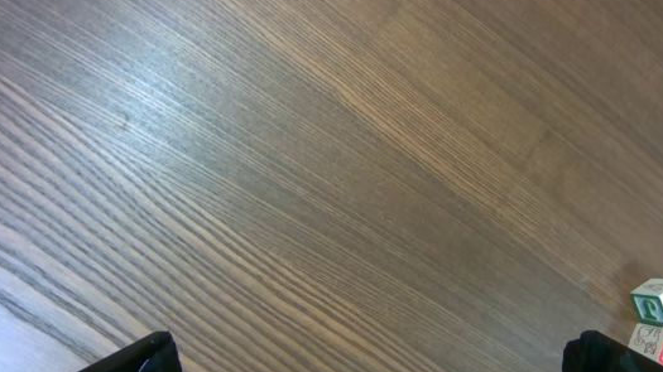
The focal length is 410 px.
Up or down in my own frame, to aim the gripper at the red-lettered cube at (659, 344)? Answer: Down
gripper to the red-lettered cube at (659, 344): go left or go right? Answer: Right
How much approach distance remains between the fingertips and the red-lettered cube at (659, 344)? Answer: 18.5 cm
